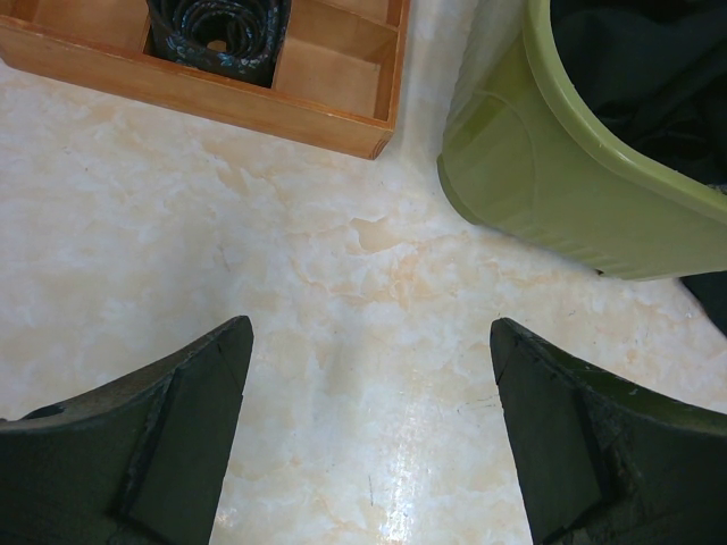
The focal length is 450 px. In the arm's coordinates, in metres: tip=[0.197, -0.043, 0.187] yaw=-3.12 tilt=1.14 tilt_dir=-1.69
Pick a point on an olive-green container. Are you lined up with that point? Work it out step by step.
Olive-green container: pixel (534, 169)
Spot straight below the gripper: (301, 359)
Offset right in the picture ≈ 0.119 m
Offset up in the picture ≈ 0.107 m
Picture right, in the arm's axes = (cos(yaw), sin(yaw)) = (cos(-3.12), sin(-3.12)) = (-1.000, -0.022)
Picture up, in the arm's axes = (-sin(yaw), cos(yaw)) = (0.022, -1.000)
Move = offset right × picture right + offset up × picture up = 0.119 × (-1.000, -0.022) + 0.107 × (0.022, -1.000) = (-0.117, -0.110) m
Target = tip + move = (0.197, -0.043) + (-0.117, -0.110) = (0.080, -0.153) m
Length of the move = √((-0.117)² + (-0.110)²) = 0.161 m
Lined up (within 0.02 m)? 0.161 ≥ 0.02, so no
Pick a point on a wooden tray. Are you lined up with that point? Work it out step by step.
Wooden tray: pixel (89, 42)
Spot straight below the gripper: (301, 359)
Offset right in the picture ≈ -0.146 m
Offset up in the picture ≈ 0.185 m
Picture right, in the arm's axes = (cos(yaw), sin(yaw)) = (cos(-3.12), sin(-3.12)) = (-1.000, -0.022)
Picture up, in the arm's axes = (-sin(yaw), cos(yaw)) = (0.022, -1.000)
Move = offset right × picture right + offset up × picture up = -0.146 × (-1.000, -0.022) + 0.185 × (0.022, -1.000) = (0.150, -0.182) m
Target = tip + move = (0.197, -0.043) + (0.150, -0.182) = (0.347, -0.225) m
Length of the move = √(0.150² + (-0.182)²) = 0.236 m
Lined up (within 0.02 m)? 0.236 ≥ 0.02, so no
